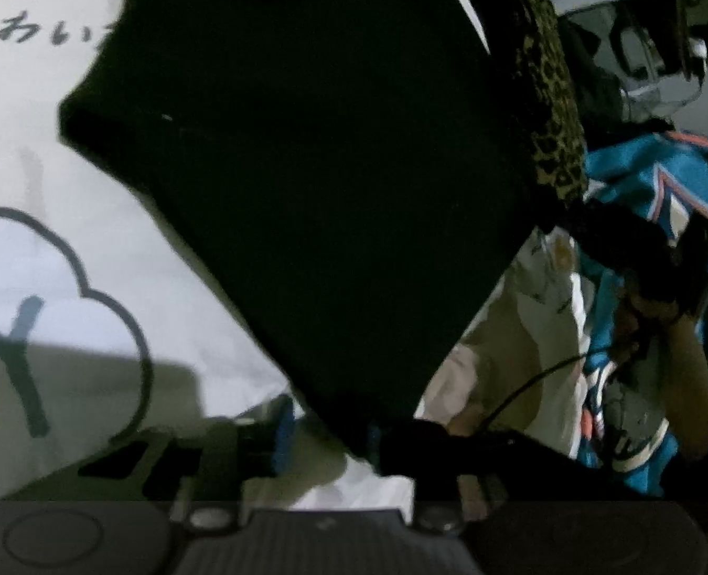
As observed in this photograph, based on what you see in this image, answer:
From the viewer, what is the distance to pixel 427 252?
0.216 metres

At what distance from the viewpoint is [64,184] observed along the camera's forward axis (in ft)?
0.331

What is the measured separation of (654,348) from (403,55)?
31.7cm

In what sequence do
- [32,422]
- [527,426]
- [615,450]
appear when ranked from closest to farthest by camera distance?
[32,422] → [527,426] → [615,450]

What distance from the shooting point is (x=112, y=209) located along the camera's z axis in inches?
4.47

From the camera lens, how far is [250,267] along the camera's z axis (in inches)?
5.76

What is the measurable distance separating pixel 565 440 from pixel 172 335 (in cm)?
46.3

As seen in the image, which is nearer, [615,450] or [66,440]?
[66,440]

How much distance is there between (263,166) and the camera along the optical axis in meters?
0.149

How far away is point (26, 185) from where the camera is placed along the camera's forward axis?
0.298 ft

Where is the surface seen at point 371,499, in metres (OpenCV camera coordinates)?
(0.011, 0.110, 0.180)

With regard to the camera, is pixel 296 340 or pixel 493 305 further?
pixel 493 305

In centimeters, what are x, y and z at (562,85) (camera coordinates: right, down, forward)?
(22.9, -22.1, 33.3)

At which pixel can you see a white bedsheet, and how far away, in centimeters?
[41, 163], 9.5 centimeters

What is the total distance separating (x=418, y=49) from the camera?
0.240 m

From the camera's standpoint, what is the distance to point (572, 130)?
0.366 m

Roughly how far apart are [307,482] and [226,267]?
0.328 ft

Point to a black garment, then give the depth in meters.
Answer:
(309, 163), 0.166 meters

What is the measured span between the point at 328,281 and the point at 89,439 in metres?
0.116
